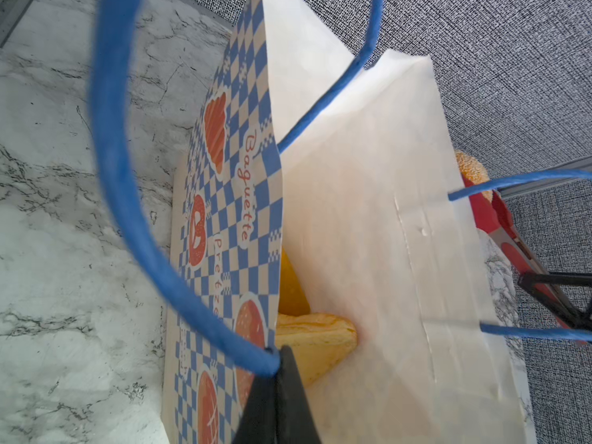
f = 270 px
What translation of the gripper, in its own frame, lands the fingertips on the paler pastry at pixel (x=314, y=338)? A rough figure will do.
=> right 0.04 m, down 0.09 m and forward 0.09 m
